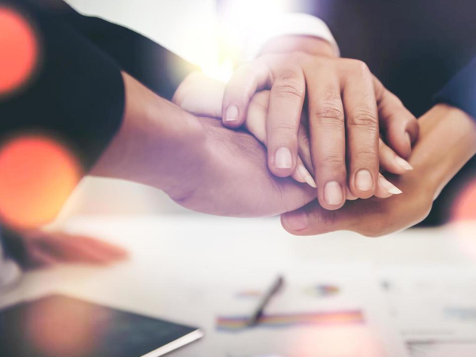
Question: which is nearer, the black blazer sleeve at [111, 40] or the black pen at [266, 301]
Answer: The black blazer sleeve.

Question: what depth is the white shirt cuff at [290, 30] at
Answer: 51 centimeters.

